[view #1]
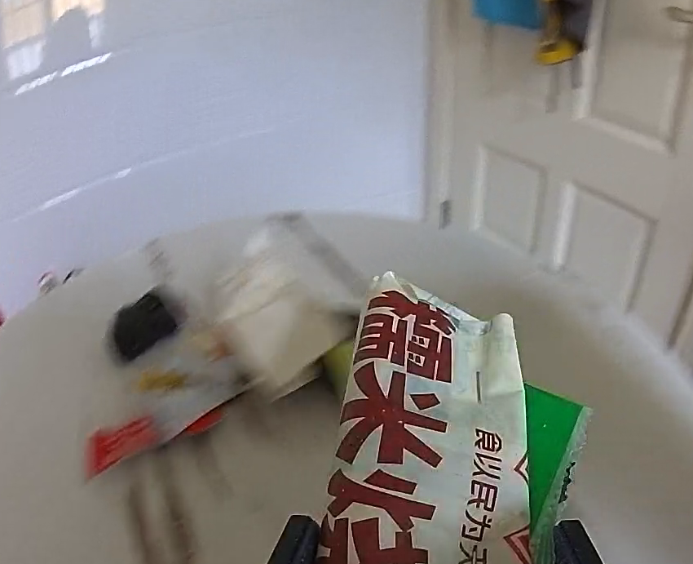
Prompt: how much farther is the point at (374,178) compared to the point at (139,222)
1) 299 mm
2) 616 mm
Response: 1)

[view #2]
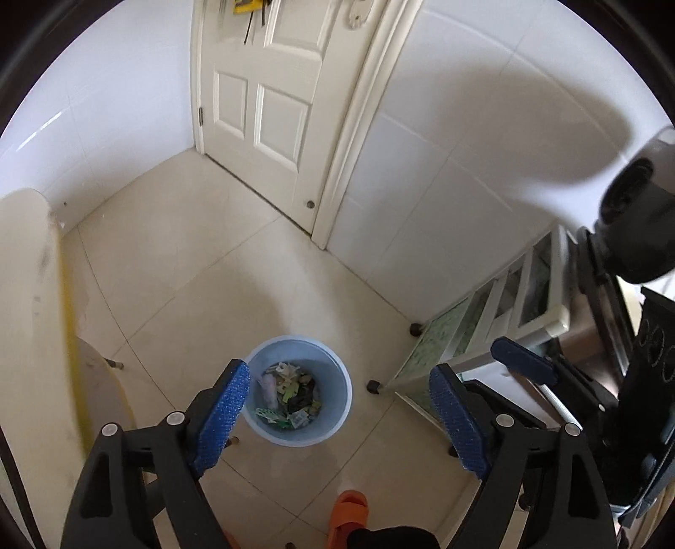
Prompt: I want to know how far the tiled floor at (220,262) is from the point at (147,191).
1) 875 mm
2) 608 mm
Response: 2)

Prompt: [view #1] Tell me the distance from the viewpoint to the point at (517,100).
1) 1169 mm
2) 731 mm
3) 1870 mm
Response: 1)

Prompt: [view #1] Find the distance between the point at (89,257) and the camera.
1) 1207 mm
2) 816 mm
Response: 1)

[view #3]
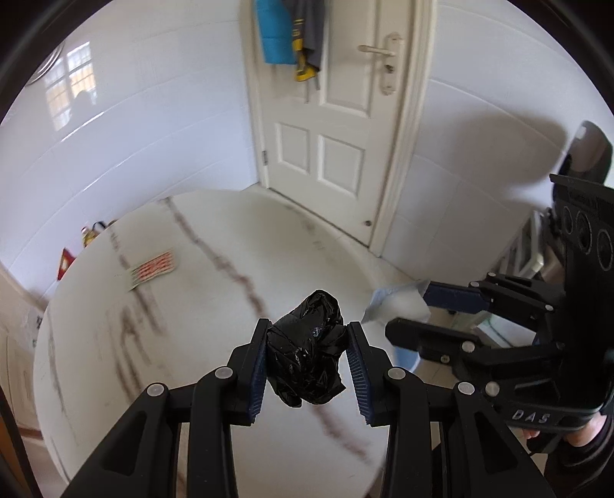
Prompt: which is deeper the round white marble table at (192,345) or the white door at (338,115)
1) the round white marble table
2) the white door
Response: 2)

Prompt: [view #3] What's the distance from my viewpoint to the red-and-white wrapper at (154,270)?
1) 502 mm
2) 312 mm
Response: 2)

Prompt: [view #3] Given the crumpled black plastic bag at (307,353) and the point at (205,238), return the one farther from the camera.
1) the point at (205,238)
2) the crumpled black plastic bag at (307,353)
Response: 1)

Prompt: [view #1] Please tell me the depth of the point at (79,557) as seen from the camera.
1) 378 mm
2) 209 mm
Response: 2)

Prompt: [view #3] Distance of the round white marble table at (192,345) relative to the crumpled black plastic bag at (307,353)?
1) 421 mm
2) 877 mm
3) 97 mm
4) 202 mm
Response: 4)

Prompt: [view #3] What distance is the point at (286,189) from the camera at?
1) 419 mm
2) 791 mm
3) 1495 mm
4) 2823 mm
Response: 3)

